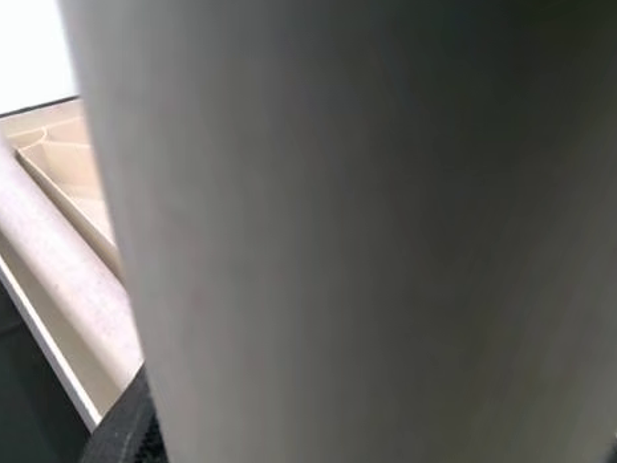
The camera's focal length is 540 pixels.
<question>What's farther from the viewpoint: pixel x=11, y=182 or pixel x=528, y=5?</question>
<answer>Pixel x=11, y=182, it's more distant.</answer>
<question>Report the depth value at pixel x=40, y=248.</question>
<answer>Pixel x=40, y=248 sits about 24.6 cm away.</answer>
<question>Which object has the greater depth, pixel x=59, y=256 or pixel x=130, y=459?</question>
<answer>I think pixel x=59, y=256.</answer>
